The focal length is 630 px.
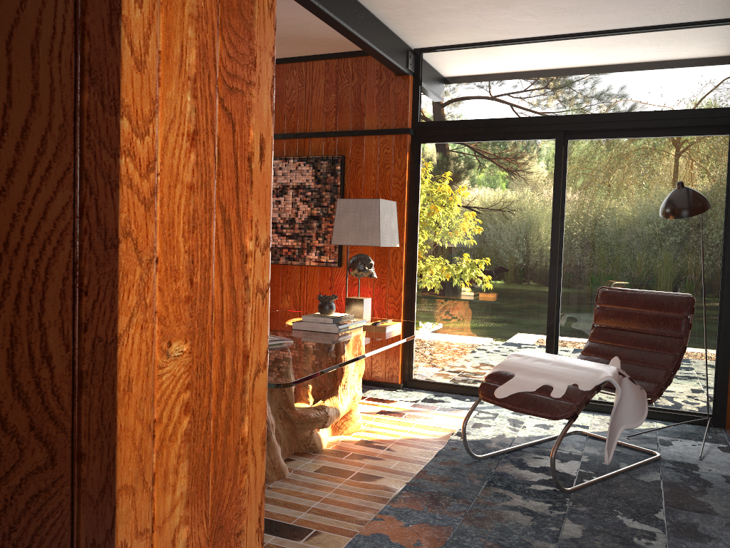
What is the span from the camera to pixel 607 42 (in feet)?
13.9

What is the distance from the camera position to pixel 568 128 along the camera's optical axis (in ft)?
14.2

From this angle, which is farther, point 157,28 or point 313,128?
point 313,128

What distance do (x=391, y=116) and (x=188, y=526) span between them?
13.9 feet

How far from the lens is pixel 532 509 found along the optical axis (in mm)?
2698

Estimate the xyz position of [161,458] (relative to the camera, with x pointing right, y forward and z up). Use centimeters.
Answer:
(-26, 82, -24)

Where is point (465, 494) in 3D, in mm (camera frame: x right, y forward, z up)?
(451, 2844, -989)

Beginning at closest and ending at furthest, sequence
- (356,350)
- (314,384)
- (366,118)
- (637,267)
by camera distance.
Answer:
(356,350) → (314,384) → (637,267) → (366,118)

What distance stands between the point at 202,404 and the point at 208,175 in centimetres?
32

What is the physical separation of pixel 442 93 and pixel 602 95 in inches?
44.3

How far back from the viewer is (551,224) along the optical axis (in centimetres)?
442

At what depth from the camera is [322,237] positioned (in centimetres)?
497

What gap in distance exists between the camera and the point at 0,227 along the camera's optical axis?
0.59 metres

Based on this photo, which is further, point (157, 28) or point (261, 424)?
point (261, 424)

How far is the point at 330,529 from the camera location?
2.45 metres

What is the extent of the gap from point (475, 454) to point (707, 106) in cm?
265

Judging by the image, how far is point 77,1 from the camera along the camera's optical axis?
66 cm

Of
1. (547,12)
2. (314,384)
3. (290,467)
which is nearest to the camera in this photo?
(290,467)

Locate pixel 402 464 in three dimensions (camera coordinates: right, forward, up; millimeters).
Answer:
(189, 3189, -962)

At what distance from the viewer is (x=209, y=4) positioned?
86 cm

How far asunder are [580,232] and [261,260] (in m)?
3.77

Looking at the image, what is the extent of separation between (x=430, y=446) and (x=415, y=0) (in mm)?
2620

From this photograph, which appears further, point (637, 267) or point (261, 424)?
point (637, 267)
